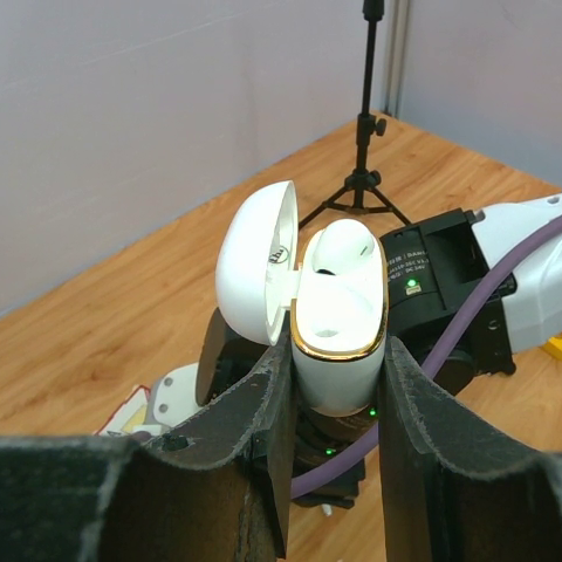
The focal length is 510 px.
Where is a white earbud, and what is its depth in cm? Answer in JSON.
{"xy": [344, 248], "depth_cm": 13.0}
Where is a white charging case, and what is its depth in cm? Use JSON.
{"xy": [337, 303], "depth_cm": 11.8}
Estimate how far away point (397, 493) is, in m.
0.092
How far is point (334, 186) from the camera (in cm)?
79.0
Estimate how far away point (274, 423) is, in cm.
8.7
